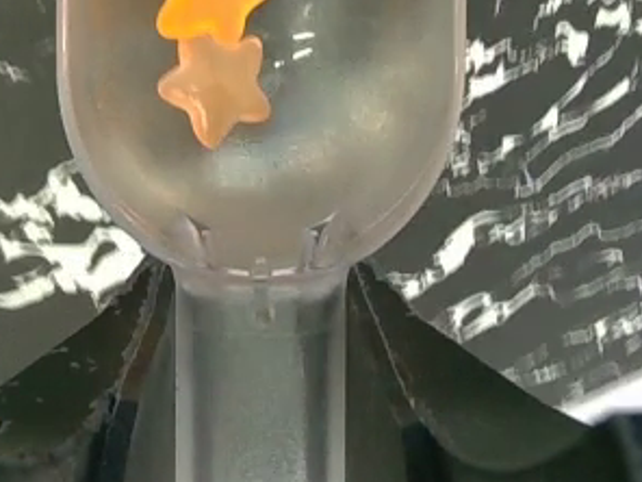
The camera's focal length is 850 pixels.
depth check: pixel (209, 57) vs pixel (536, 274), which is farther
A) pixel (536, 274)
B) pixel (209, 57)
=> A)
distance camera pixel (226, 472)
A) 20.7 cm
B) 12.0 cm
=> B)
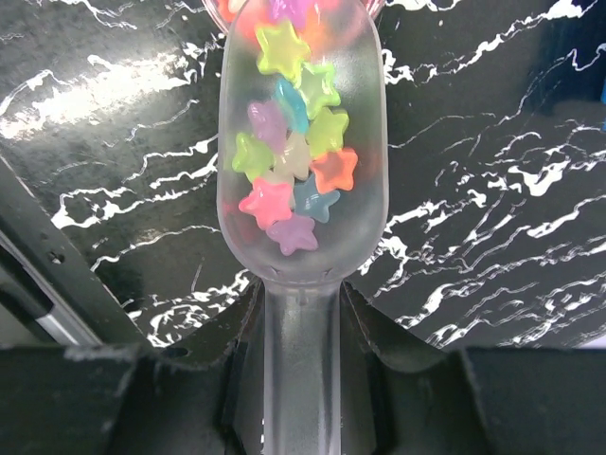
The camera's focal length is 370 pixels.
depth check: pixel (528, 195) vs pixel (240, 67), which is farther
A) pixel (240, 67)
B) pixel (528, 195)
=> B)
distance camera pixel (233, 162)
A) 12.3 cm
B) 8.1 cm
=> A)
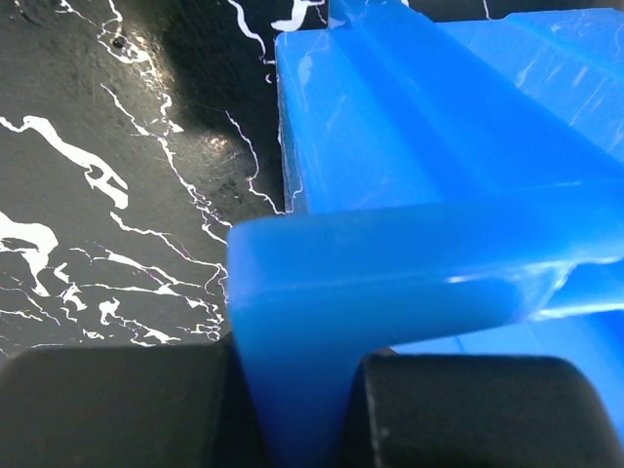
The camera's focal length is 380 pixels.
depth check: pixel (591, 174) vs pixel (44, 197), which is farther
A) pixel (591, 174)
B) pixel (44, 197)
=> B)
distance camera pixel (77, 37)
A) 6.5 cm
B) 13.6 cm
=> B)
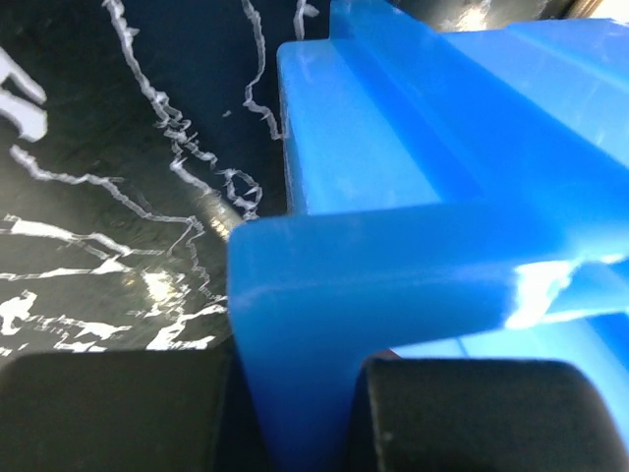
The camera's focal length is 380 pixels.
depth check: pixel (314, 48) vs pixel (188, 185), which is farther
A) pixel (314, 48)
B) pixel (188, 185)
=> B)
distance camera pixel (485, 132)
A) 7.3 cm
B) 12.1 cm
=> A)
